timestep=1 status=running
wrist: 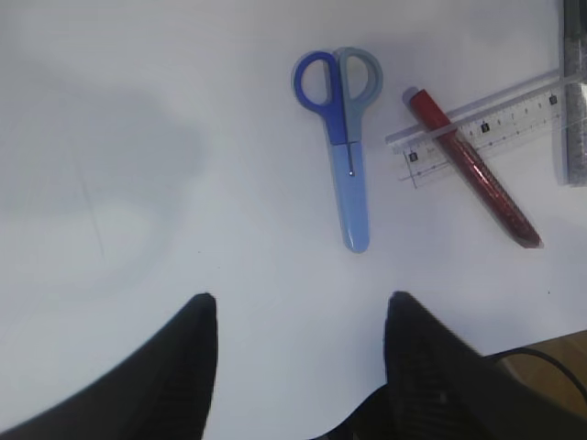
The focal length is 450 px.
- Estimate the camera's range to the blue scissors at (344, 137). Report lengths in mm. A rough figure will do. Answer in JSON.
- {"result_mm": 268}
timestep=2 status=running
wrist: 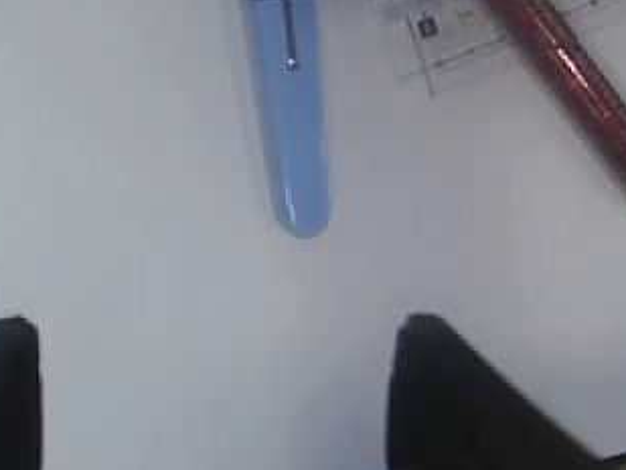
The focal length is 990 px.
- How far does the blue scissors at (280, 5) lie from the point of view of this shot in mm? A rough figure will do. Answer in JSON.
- {"result_mm": 265}
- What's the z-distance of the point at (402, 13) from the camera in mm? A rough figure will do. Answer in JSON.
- {"result_mm": 285}
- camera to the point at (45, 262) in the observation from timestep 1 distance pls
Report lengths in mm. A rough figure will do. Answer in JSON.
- {"result_mm": 250}
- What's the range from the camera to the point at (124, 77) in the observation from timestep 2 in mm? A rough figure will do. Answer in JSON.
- {"result_mm": 263}
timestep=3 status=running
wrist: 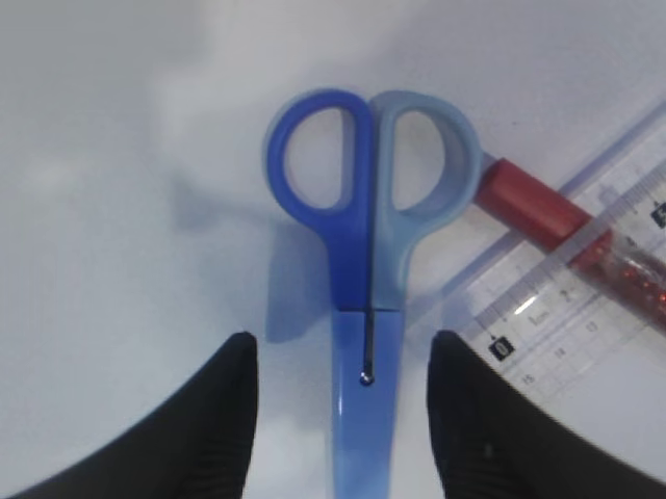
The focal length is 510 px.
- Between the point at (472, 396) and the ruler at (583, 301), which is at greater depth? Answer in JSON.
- {"result": "ruler at (583, 301)"}
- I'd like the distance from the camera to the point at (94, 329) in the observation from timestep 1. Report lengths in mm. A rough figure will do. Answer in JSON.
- {"result_mm": 258}
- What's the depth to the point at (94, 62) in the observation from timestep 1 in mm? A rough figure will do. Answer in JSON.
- {"result_mm": 245}
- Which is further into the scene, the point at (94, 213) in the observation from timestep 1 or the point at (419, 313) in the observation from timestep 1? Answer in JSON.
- {"result": "point at (94, 213) in the observation from timestep 1"}
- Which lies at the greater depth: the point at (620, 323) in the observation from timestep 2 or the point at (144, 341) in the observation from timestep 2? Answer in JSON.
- {"result": "point at (620, 323) in the observation from timestep 2"}
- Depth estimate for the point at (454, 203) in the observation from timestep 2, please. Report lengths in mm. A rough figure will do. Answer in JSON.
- {"result_mm": 303}
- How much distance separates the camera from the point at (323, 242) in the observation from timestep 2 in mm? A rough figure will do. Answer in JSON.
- {"result_mm": 291}
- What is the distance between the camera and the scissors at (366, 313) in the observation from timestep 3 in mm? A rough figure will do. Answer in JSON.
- {"result_mm": 127}
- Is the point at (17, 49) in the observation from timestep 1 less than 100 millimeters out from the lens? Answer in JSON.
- {"result": false}
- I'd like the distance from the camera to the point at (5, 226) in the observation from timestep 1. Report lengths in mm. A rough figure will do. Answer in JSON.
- {"result_mm": 245}
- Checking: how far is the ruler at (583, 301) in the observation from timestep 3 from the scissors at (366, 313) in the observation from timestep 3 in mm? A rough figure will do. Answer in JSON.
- {"result_mm": 55}
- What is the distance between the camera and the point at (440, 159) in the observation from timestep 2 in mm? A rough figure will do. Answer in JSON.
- {"result_mm": 298}
